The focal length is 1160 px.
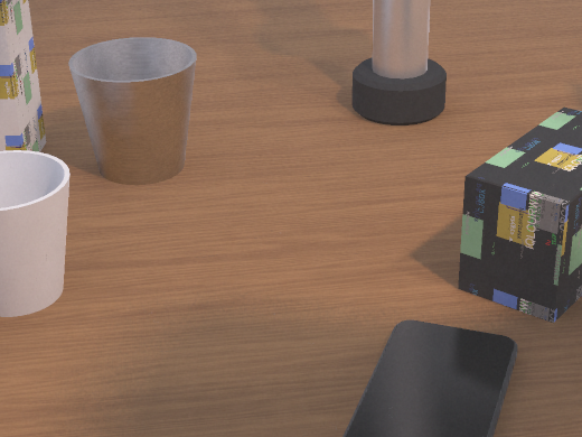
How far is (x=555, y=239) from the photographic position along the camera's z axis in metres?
0.647

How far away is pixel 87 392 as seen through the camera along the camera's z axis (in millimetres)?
619

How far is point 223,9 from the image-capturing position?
119.0 cm

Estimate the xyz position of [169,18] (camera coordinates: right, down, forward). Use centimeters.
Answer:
(-12.2, -20.2, 116.8)

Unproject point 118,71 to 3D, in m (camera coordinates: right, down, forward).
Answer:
(-0.129, -0.110, 0.866)

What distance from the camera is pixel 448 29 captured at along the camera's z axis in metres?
1.123

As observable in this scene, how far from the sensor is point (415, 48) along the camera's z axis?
90.8 centimetres

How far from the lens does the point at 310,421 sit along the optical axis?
595 mm

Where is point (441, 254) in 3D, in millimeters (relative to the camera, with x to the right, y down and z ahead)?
(96, 23, 743)

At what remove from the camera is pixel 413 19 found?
896mm

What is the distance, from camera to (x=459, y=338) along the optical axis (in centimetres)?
64.4

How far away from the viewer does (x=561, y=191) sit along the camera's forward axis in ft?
2.130
